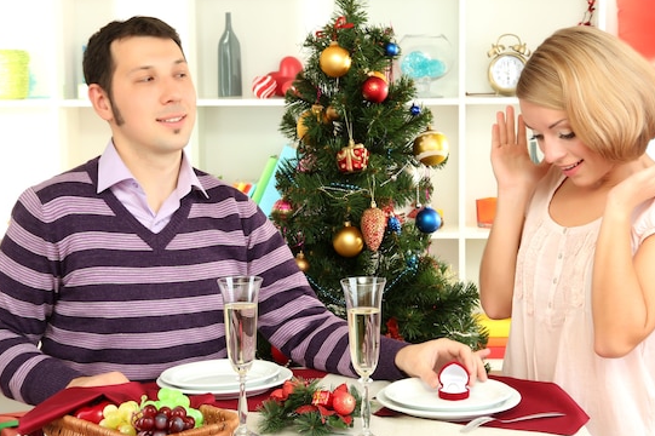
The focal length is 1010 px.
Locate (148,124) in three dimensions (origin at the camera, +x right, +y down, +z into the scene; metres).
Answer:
(-0.37, -0.19, 2.07)

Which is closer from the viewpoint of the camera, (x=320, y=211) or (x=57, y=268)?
(x=57, y=268)

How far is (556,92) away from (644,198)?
26 centimetres

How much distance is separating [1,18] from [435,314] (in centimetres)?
235

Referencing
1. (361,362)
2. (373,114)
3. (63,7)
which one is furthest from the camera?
(63,7)

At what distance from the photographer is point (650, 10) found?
3632 mm

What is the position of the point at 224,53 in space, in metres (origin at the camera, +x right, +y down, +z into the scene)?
(-0.39, -0.62, 3.82)

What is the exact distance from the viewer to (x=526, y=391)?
1709 millimetres

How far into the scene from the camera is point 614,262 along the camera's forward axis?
184cm

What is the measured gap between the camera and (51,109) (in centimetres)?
375

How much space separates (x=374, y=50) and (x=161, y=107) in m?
0.60

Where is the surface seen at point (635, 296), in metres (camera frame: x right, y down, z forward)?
(0.56, 0.14, 1.84)

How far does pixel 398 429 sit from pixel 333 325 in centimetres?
47

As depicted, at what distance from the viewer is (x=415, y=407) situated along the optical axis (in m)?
1.58

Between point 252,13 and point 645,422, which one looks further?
point 252,13

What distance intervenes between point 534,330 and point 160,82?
931 mm

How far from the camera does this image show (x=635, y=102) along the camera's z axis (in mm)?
1883

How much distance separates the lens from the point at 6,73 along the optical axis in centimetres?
377

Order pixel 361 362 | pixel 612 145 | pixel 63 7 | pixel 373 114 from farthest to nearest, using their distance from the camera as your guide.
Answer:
1. pixel 63 7
2. pixel 373 114
3. pixel 612 145
4. pixel 361 362

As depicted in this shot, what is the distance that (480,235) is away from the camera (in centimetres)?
367

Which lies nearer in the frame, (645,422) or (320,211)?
(645,422)

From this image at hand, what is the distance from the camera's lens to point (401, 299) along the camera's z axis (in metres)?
2.47

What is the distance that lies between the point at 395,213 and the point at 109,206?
77 centimetres
